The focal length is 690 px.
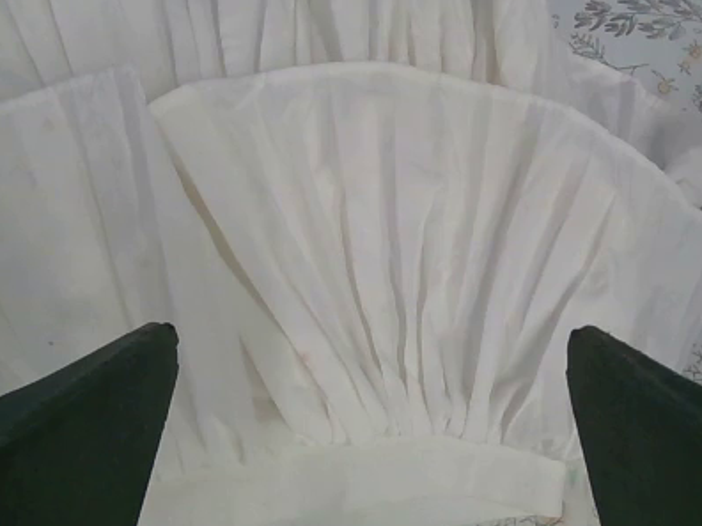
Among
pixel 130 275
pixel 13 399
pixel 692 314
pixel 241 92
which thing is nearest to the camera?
pixel 13 399

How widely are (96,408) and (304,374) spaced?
0.193 metres

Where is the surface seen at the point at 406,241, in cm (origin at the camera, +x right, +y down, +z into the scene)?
(2.7, -1.0, 33.3)

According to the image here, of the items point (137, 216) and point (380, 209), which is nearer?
point (137, 216)

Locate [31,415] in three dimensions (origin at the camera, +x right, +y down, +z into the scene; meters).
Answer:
(-0.043, 0.021, 0.095)

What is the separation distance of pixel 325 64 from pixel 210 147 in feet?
0.241

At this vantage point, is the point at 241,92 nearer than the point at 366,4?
Yes

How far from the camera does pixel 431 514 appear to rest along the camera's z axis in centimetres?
32.9

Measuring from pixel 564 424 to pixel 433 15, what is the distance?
0.225m

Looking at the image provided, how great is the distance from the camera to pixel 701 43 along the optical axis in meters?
0.452

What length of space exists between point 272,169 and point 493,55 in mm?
145

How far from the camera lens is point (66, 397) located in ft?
0.336

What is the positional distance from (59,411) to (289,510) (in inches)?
8.90

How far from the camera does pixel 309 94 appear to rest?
0.333 metres

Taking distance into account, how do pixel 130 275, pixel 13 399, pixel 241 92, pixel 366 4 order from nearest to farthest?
pixel 13 399 < pixel 130 275 < pixel 241 92 < pixel 366 4

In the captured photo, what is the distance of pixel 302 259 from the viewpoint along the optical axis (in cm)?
31.4

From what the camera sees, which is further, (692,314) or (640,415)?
(692,314)

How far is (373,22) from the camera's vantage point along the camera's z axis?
1.150 feet

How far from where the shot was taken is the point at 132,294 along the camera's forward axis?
287mm

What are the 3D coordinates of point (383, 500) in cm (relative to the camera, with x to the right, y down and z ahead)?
(1.5, 10.8, 31.5)

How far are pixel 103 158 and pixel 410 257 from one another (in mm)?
144

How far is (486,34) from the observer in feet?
1.231

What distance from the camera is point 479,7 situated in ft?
1.244
